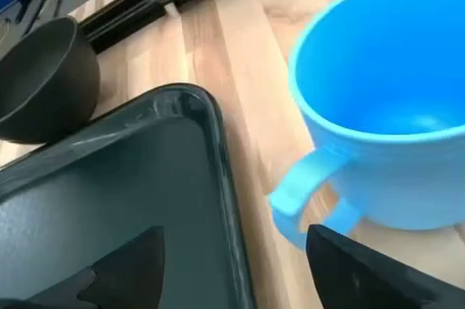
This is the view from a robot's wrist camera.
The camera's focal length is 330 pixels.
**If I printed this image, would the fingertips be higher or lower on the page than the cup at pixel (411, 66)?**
Lower

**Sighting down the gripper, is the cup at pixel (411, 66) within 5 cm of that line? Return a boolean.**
False

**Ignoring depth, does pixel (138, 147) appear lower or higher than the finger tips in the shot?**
Higher

